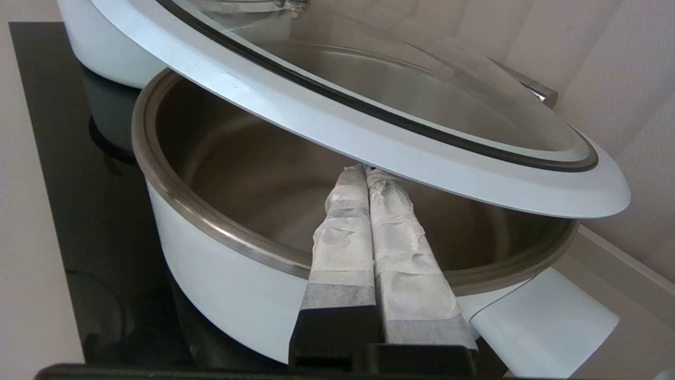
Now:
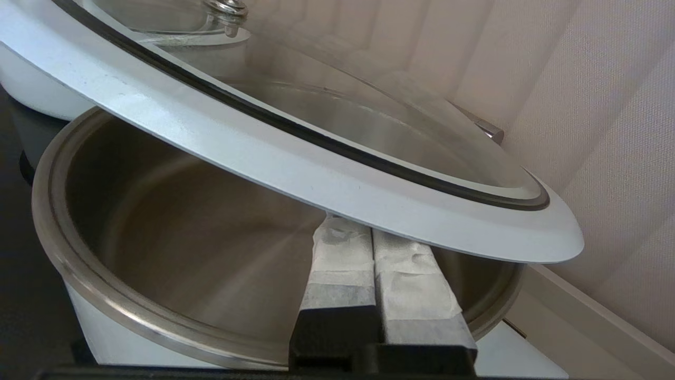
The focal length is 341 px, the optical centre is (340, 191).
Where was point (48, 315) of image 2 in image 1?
[131, 252]
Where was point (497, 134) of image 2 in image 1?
[550, 95]
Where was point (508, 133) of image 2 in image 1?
[562, 94]
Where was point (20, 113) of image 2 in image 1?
[88, 78]
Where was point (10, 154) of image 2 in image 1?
[83, 115]
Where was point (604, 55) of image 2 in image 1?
out of view
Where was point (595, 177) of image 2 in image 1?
[655, 140]
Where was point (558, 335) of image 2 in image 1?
[604, 298]
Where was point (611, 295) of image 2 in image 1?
[665, 262]
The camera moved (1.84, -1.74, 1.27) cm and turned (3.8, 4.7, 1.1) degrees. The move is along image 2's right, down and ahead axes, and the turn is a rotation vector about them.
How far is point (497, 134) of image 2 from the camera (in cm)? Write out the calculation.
Same point in image 1: (550, 95)
Lens distortion: small
Corrected for the turn = (550, 95) rotated by (-3.8, -4.7, -1.1) degrees = (509, 119)
Parallax in y = 119 - 134 = -15 px
Pixels from centre = 119 - 191 = -72 px
Depth = (focal length * move down - pixels from centre * move ahead) / parallax = (341 * (-1.74) - (-72) * 1.27) / (-15) = (-593.34 - (-91.44)) / (-15) = -501.9 / (-15) = 33.5 cm
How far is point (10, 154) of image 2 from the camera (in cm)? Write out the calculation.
Same point in image 1: (83, 115)
Lens distortion: small
Corrected for the turn = (83, 115) rotated by (-3.8, -4.7, -1.1) degrees = (39, 140)
Parallax in x = 39 - 10 = 29 px
Pixels from centre = 39 - 340 = -301 px
Depth = (focal length * move right - pixels from centre * move ahead) / parallax = (341 * 1.84 - (-301) * 1.27) / 29 = (627.44 - (-382.27)) / 29 = 1009.71 / 29 = 34.8 cm
